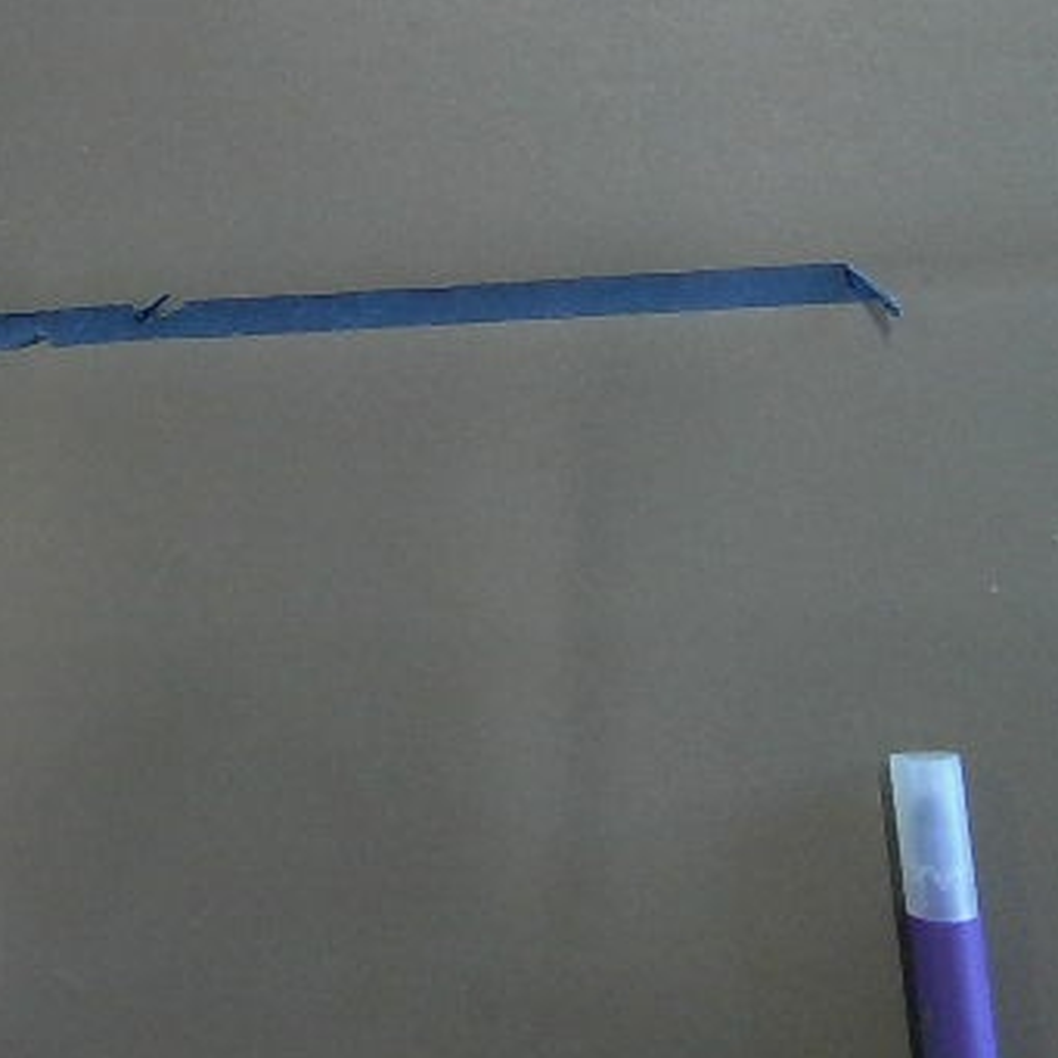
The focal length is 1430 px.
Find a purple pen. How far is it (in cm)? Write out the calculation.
Location: (947, 988)
Edges: (903, 938), (980, 930)
Apparent size = √((980 - 903)² + (938 - 930)²) = 77 px
Physical size ≈ 1.7 cm
Distance = focal length · physical size / apparent size = 1430 · 1.7 / 77 = 31.6 cm
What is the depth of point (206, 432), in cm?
37.1
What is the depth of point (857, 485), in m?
0.349
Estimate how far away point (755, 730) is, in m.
0.345
